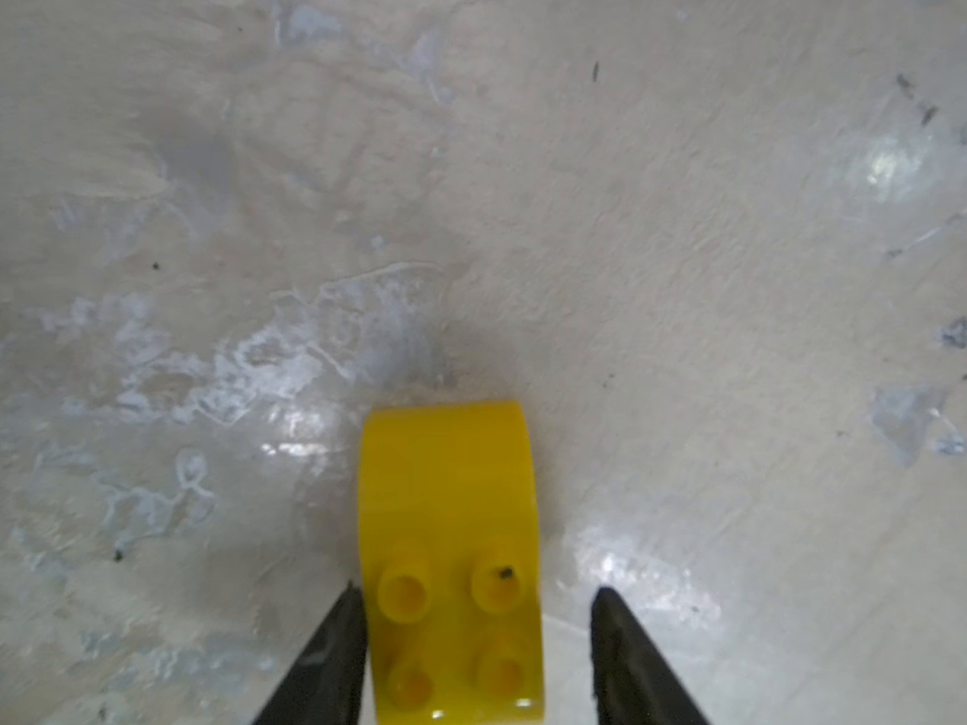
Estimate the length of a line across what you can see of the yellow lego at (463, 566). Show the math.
Real size ≈ 3.0 cm
Opposite edges: (362, 573), (537, 562)
Size in pixels = √((537 − 362)² + (573 − 562)²) = 175 px
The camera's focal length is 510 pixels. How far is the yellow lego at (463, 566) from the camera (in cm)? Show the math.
Depth = focal length × real size / size in pixels = 510 × 3.0 / 175 = 8.7 cm
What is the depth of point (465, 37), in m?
0.097
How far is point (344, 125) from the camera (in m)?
0.098
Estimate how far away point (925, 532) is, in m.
0.114
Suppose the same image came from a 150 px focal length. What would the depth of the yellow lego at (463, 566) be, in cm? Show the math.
Depth = focal length × real size / size in pixels = 150 × 3.0 / 175 = 2.6 cm
